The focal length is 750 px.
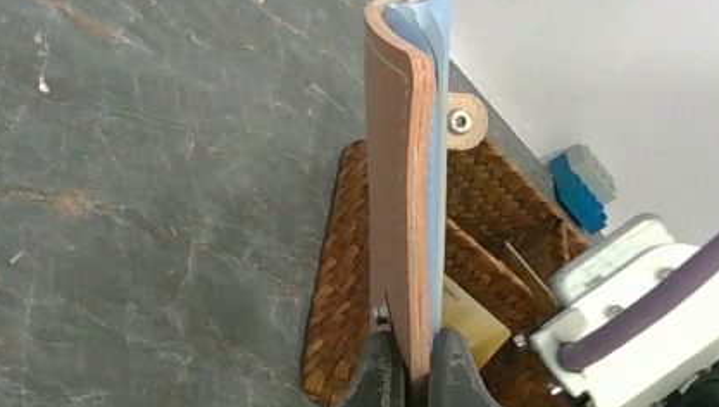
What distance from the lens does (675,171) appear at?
2.520 feet

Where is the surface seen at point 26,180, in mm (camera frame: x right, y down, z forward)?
(-137, -9, 323)

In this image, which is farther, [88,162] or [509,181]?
[509,181]

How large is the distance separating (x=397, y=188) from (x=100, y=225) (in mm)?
259

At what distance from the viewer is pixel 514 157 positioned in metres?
0.706

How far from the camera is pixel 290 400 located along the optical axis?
0.378m

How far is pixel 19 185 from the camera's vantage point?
32.1 cm

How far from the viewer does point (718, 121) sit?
71.3 centimetres

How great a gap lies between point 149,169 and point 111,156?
0.020 m

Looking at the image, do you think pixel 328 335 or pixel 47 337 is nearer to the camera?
pixel 47 337

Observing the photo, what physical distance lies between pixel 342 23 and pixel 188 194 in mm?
231

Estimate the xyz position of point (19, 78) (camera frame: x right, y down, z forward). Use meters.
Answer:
(-0.146, -0.053, 0.342)

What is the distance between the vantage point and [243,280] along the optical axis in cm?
38.9

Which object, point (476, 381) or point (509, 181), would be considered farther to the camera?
point (509, 181)

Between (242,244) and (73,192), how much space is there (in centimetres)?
9.2

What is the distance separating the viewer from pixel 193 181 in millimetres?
392

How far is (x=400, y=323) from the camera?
119mm

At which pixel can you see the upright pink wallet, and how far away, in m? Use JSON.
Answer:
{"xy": [399, 188], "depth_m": 0.108}
